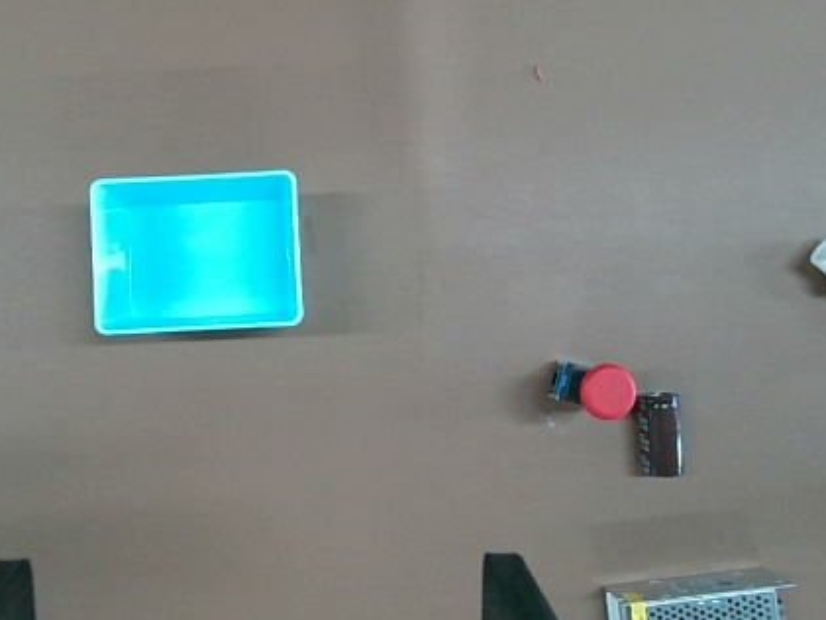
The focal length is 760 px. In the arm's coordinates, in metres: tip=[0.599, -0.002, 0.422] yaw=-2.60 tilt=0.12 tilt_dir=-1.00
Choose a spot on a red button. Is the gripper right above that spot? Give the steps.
Red button: at (607, 391)
Spot straight below the gripper: (301, 386)
Gap right in the image ≈ 0.209 m
Gap up in the image ≈ -0.001 m
Image right, in the arm's axes = (cos(yaw), sin(yaw)) = (cos(-2.60), sin(-2.60)) = (-0.857, -0.516)
Image up, in the arm's axes = (-sin(yaw), cos(yaw)) = (0.516, -0.857)
Move = gap right × image right + gap up × image up = 0.209 × (-0.857, -0.516) + (-0.001) × (0.516, -0.857) = (-0.180, -0.107) m
New position = tip + move = (0.599, -0.002) + (-0.180, -0.107) = (0.419, -0.109) m
Distance to move = √((-0.180)² + (-0.107)²) = 0.209 m
Lined up (within 0.02 m)? 0.209 ≥ 0.02, so no
